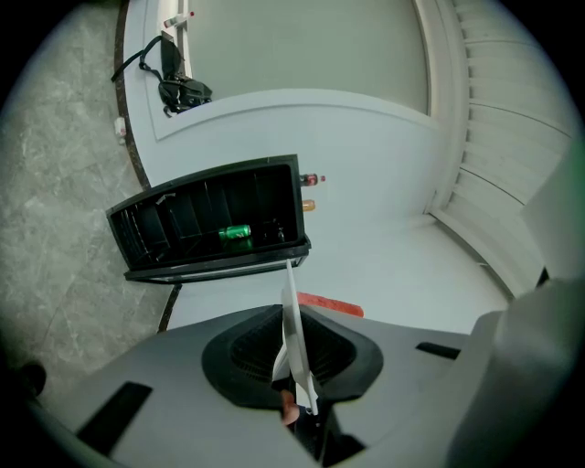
The z-distance from the camera to pixel (224, 340) is 5.0 centimetres.
The z-distance from the camera to pixel (307, 317) is 8.7 centimetres.
The z-distance from the camera to pixel (344, 345) is 5.5 centimetres.
The z-distance from the camera to pixel (240, 322) is 6.9 centimetres.
The z-distance from the camera to pixel (275, 317) is 9.0 centimetres.
The z-distance from the camera to pixel (233, 326) is 6.2 centimetres.
